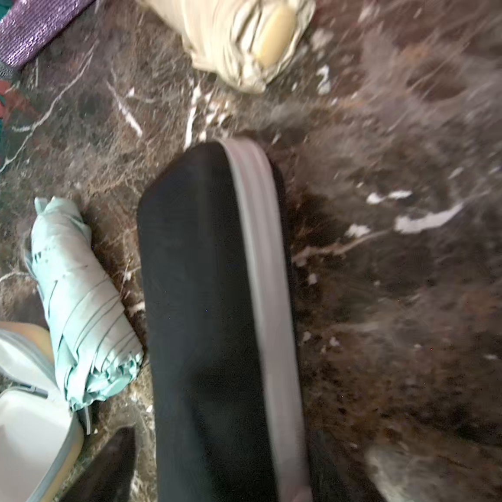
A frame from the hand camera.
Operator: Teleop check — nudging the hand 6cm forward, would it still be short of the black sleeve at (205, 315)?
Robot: No.
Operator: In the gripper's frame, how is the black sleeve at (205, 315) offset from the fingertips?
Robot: 0.7cm left; 2.6cm up; 2.5cm forward.
